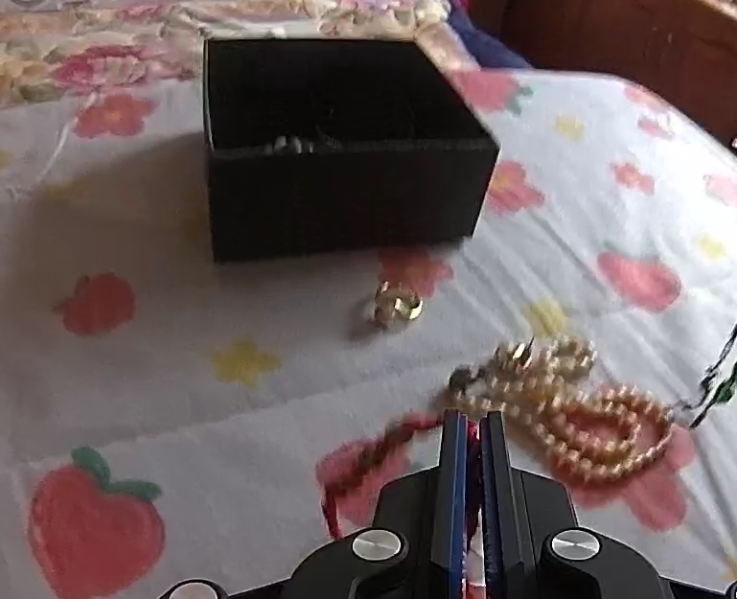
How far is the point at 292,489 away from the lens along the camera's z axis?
0.189 m

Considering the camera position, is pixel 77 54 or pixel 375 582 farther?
pixel 77 54

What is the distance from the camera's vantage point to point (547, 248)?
0.296m

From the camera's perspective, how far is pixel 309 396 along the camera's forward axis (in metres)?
0.216

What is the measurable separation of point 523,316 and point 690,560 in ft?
0.424

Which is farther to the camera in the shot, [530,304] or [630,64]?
[630,64]

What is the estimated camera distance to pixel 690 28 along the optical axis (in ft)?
4.074

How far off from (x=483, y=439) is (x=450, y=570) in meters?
0.037

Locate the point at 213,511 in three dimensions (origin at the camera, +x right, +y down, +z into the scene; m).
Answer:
(-0.052, 0.068, 0.180)

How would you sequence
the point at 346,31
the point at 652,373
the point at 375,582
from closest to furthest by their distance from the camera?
the point at 375,582, the point at 652,373, the point at 346,31

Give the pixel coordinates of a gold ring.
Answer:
[399, 306]

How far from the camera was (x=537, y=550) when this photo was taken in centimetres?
7.9

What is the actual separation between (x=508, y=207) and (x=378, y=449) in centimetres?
17.2

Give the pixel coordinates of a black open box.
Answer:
(341,148)

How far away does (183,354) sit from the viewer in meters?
0.223

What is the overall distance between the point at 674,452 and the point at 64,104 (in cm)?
40.5

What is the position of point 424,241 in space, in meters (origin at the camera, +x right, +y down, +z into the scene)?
(0.027, -0.028, 0.283)

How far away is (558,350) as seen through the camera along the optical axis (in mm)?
245

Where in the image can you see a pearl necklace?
(590, 416)

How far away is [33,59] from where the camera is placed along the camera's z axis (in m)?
0.946

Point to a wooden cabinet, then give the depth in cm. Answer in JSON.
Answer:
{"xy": [715, 33], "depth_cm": 118.1}
